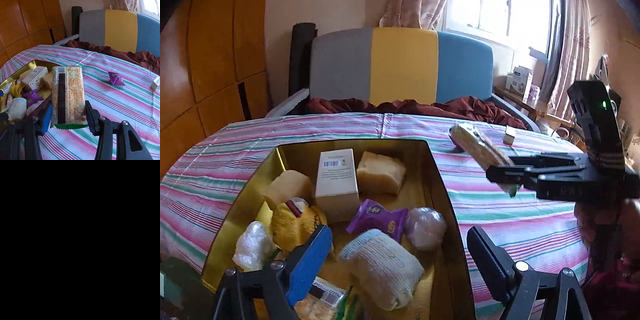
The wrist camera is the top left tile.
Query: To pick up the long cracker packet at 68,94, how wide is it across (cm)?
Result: The long cracker packet at 68,94: about 5 centimetres.
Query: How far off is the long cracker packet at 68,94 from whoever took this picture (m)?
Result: 0.11 metres.
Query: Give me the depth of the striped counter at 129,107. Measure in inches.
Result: Approximately 7 inches.
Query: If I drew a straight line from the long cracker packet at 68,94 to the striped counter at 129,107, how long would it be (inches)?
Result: roughly 8 inches
